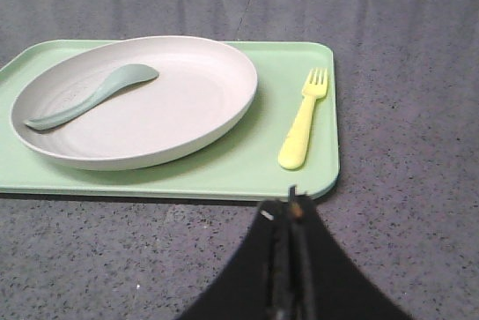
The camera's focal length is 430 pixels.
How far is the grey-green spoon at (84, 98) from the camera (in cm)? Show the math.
Real size ~ 13.5 cm
Opposite edges: (28, 127), (150, 66)
Apparent size = sqrt((150 - 28)**2 + (127 - 66)**2) = 136 px
Depth = focal length * real size / apparent size = 430 * 13.5 / 136 = 42.7 cm
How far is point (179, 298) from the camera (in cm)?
26.2
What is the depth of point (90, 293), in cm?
26.7
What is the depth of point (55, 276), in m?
0.28
